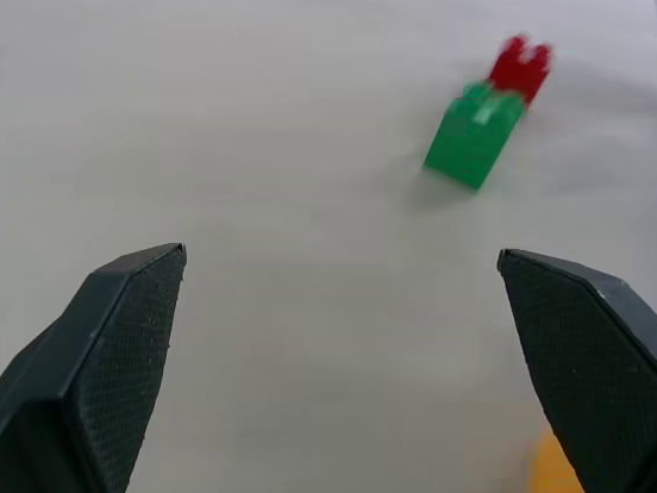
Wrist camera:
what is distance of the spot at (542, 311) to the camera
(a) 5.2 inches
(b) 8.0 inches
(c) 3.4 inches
c

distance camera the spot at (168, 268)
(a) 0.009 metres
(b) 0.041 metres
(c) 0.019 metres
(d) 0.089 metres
d

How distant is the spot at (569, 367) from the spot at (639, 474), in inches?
0.7 inches.

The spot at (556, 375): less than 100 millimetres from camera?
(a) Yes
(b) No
a

